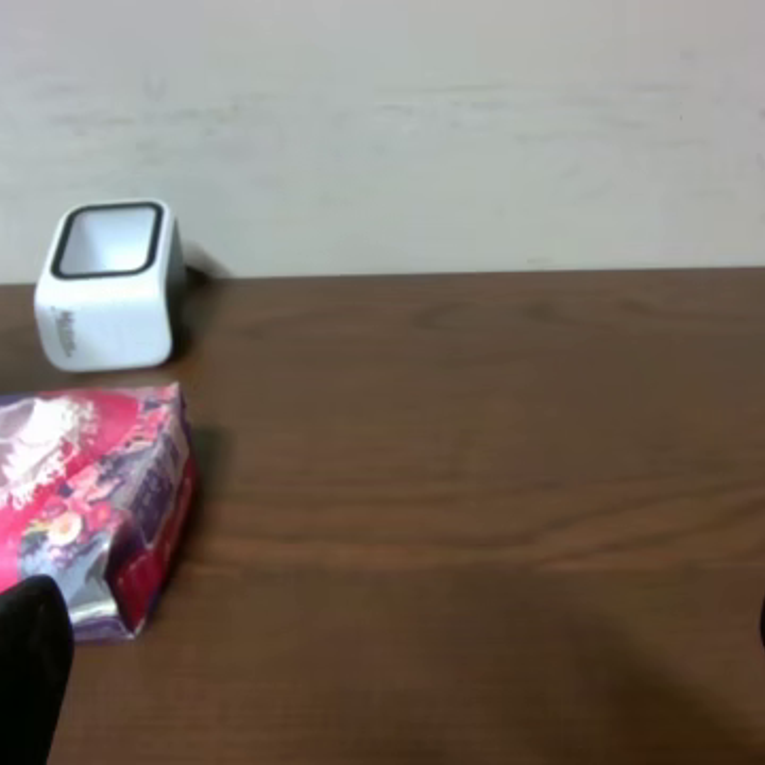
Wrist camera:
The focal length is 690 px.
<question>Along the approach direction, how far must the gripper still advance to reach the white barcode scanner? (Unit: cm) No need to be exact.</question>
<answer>38</answer>
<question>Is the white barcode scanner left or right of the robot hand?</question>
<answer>left</answer>
